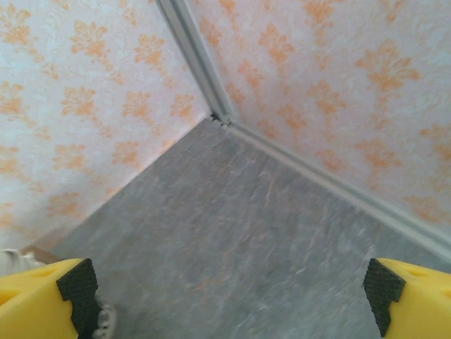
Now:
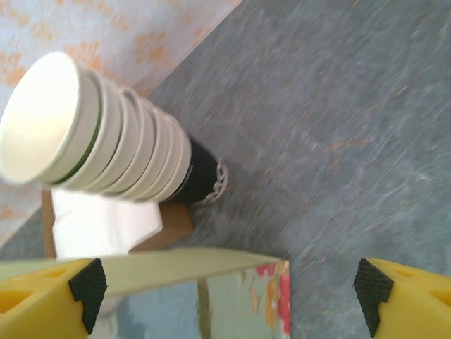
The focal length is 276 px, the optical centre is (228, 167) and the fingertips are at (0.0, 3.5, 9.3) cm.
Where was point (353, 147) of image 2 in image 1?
[215, 285]
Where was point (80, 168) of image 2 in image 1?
out of view
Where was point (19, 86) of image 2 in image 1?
out of view
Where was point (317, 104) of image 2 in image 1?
[191, 250]
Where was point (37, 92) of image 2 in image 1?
out of view
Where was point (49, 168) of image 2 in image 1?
out of view
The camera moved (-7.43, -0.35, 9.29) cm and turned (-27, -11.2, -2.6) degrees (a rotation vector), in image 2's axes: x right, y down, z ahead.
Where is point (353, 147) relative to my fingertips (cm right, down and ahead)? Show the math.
In image 1: (215, 285)
Lens distortion: small
Corrected for the turn = (215, 285) rotated by (27, 11.2, 2.6) degrees = (267, 149)
Parallax in x = 267 − 353 = -86 px
Pixels from centre = 267 − 228 = 39 px
Depth = (focal length × move right − pixels from centre × move ahead) ÷ parallax = (276 × (-7.43) − 39 × 9.29) ÷ (-86) = (-2050.68 − 362.31) ÷ (-86) = -2412.99 ÷ (-86) = 28.1 cm
Right of the camera = (x − centre x) × depth ÷ focal length = (353 − 228) × 28.1 ÷ 276 = 12.7 cm
Down from the camera = (y − centre y) × depth ÷ focal length = (147 − 167) × 28.1 ÷ 276 = -2.0 cm
Offset = (right, down, depth) − fingertips = (12.7, -2.0, 28.1) − (0.0, 3.5, 9.3) = (12.7, -5.5, 18.8) cm
Between the fingers? no
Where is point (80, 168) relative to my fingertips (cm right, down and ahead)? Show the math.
In image 1: out of view, so can't triangulate
Depth by eye ≈ 17.1 cm
Right of the camera = (x − centre x) × depth ÷ focal length = (80 − 228) × 17.1 ÷ 276 = -9.2 cm
Down from the camera = (y − centre y) × depth ÷ focal length = (168 − 167) × 17.1 ÷ 276 = 0.1 cm
Offset = (right, down, depth) − fingertips = (-9.2, 0.1, 17.1) − (0.0, 3.5, 9.3) = (-9.2, -3.4, 7.8) cm
Between the fingers? no
